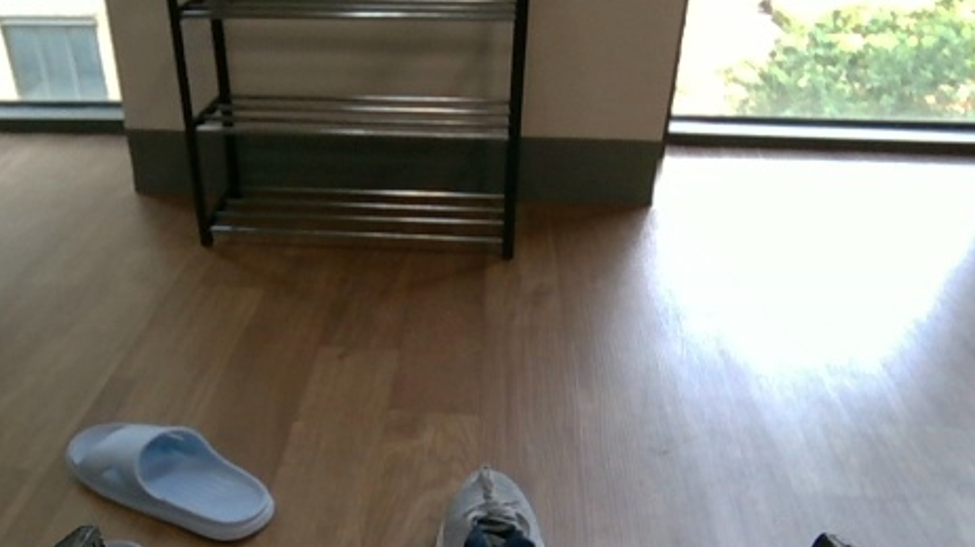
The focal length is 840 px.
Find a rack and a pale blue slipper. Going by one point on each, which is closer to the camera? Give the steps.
Rack: pixel (473, 214), depth ≈ 145.3 cm
Pale blue slipper: pixel (163, 472), depth ≈ 83.1 cm
Compare the depths: 83.1 < 145.3
Answer: pale blue slipper
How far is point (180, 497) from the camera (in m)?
0.81
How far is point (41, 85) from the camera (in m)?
2.04
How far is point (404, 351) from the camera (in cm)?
108.9
